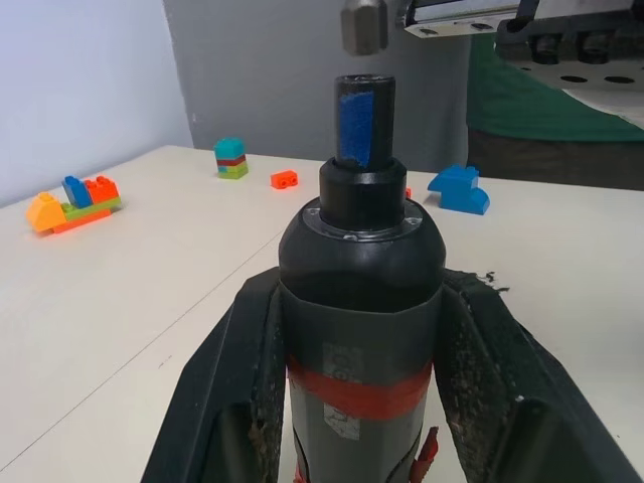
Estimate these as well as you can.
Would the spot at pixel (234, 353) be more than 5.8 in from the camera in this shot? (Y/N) N
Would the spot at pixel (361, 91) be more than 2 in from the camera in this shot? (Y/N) Y
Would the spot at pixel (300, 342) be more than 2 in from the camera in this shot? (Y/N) Y
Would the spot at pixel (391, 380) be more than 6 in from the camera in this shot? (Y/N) N
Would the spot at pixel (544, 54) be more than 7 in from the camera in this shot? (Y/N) N
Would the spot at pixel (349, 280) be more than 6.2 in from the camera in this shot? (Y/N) N
